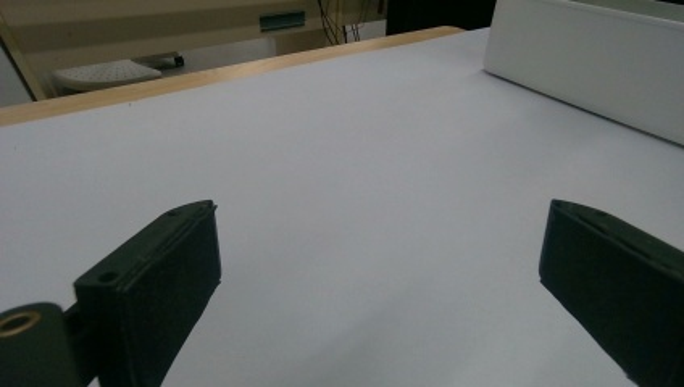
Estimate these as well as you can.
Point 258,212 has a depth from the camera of 22.7cm.
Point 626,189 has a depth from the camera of 26.6cm.
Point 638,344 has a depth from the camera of 7.1cm.
